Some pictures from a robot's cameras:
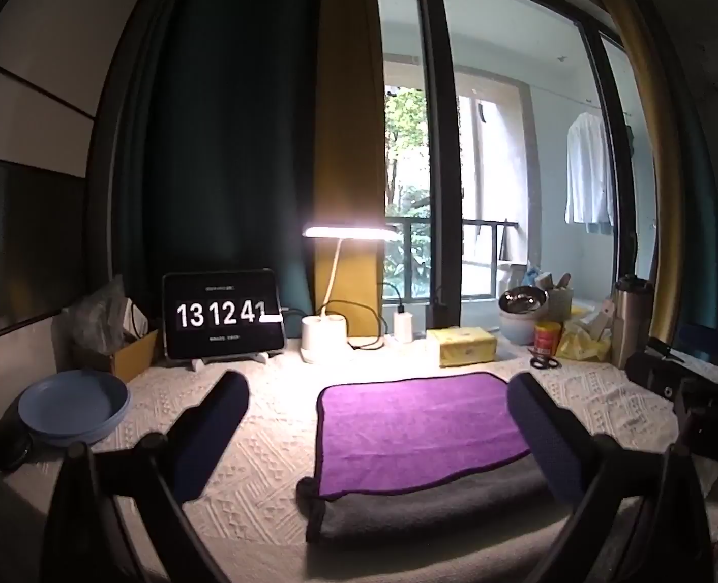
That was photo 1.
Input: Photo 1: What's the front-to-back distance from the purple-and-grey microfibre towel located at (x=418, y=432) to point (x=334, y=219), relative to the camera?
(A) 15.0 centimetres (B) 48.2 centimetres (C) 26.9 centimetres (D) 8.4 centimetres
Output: C
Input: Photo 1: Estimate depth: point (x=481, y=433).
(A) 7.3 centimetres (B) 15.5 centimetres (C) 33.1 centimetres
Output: C
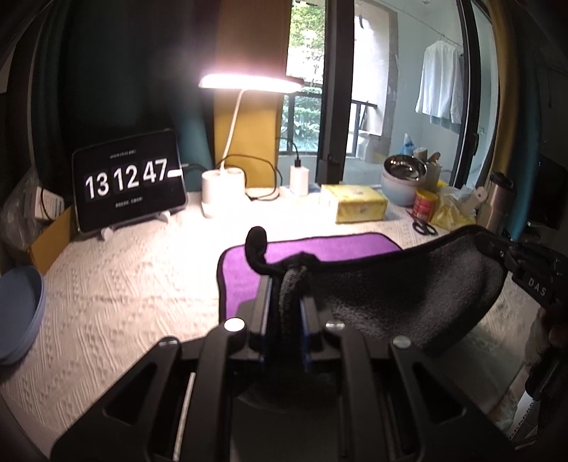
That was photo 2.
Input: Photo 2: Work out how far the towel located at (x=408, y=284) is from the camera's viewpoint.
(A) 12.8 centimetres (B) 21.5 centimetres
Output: A
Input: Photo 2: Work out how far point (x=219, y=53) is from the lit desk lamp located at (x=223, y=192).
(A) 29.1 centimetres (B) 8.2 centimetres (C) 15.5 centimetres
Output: A
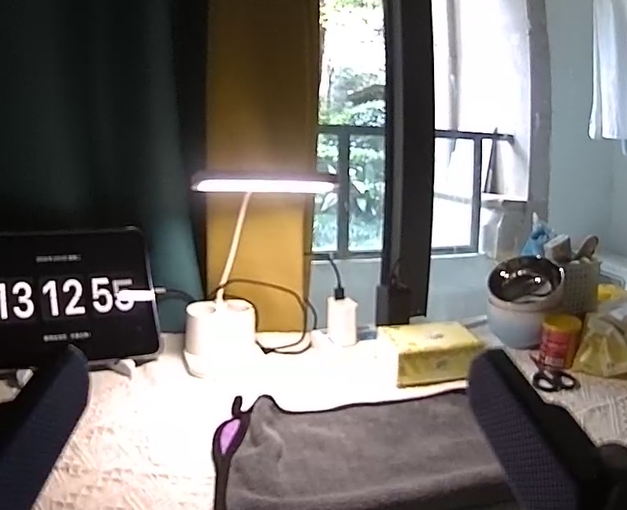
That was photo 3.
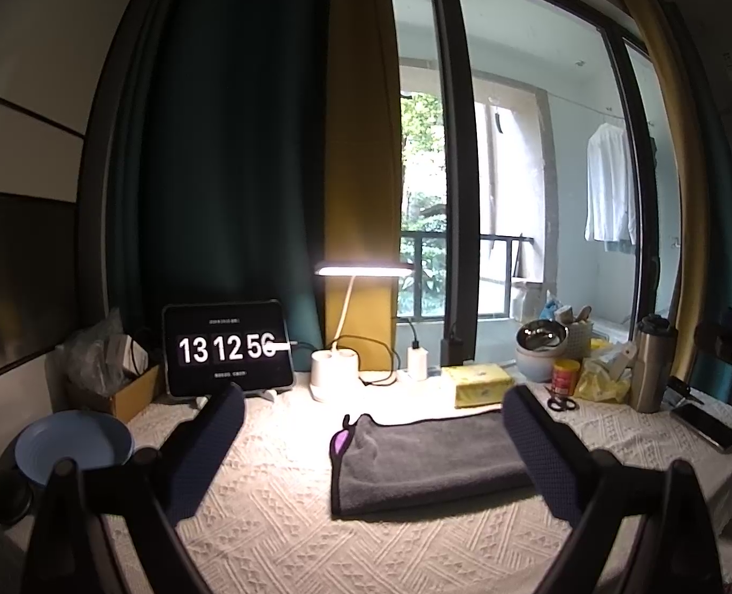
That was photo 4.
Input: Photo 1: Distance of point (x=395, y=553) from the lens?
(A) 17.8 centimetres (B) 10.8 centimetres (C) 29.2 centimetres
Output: A
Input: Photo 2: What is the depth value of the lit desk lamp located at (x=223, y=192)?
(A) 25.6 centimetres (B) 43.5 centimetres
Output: B
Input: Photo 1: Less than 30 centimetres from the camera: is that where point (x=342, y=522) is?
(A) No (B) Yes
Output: B
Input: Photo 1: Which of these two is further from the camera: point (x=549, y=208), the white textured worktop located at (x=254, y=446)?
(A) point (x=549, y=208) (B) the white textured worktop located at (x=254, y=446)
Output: A
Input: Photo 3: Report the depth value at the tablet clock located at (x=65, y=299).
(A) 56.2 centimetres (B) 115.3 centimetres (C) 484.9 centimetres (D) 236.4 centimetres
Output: A
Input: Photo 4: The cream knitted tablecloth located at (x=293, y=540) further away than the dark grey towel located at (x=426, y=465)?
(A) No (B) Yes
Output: A
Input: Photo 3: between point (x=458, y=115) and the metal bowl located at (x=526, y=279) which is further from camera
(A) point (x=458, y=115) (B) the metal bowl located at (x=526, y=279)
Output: A
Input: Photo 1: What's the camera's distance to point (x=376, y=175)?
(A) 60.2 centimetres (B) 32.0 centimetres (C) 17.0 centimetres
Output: A
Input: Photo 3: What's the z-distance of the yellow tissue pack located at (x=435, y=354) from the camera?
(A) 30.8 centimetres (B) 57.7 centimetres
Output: B
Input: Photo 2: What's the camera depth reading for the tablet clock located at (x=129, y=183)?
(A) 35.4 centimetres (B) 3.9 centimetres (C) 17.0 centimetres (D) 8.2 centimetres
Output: A
